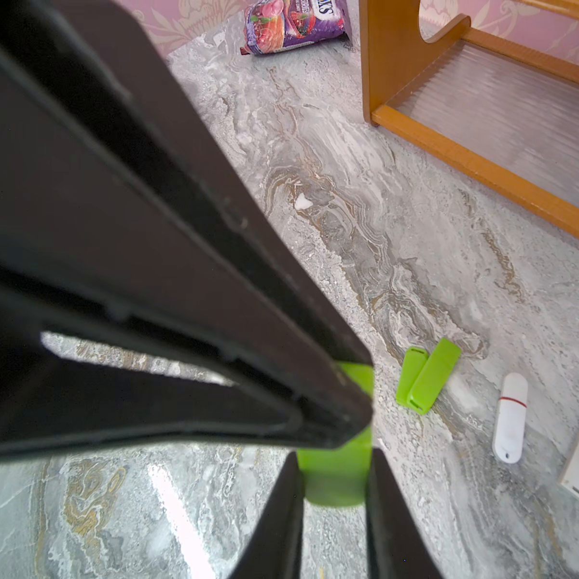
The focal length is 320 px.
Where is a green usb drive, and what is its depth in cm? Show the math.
Position in the image: (442, 360)
Edges: (413, 409), (452, 343)
Apparent size = √((452 - 413)² + (409 - 343)²) = 77 px
Physical size ≈ 5.7 cm
Distance = focal length · physical size / apparent size = 320 · 5.7 / 77 = 23.7 cm
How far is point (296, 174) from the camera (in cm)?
36.5
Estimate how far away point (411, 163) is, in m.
0.355
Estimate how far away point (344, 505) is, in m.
0.075
